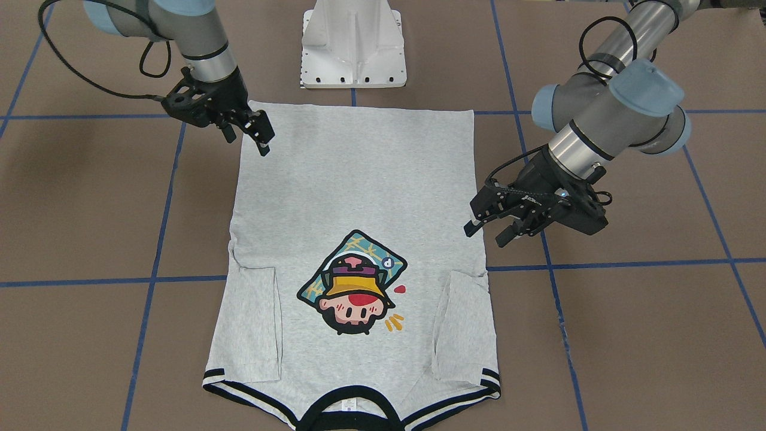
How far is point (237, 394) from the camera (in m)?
0.727
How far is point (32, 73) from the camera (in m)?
1.009
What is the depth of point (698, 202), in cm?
93.6
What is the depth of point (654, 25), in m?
0.690
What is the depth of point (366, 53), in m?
1.024
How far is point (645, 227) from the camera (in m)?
0.911
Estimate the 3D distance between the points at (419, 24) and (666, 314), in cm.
91.6
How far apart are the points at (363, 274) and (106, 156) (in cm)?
63.6
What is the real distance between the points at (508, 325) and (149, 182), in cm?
81.0
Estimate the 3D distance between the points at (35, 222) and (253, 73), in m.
0.569
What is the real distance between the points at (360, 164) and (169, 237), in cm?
42.8
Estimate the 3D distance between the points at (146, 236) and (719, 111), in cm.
140.3
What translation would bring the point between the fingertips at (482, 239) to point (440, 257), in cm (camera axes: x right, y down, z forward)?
-4.6, 4.6, 16.6
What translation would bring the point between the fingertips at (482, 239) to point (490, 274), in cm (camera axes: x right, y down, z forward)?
5.3, 7.9, 15.3
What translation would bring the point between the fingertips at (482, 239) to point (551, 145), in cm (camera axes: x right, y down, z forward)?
6.7, -13.4, -11.8
